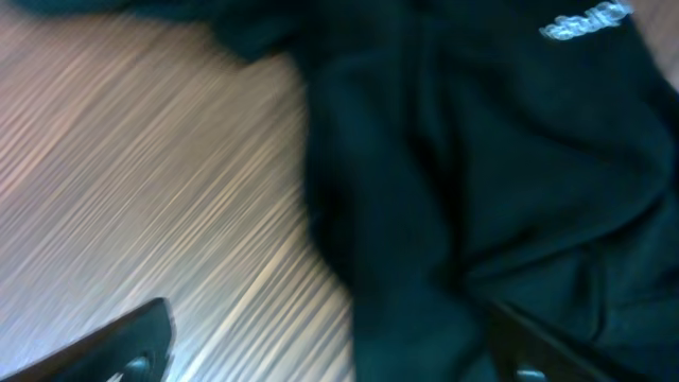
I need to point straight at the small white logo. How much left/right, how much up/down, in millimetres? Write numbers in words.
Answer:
One hundred thirty-nine millimetres to the right, seventy-eight millimetres up
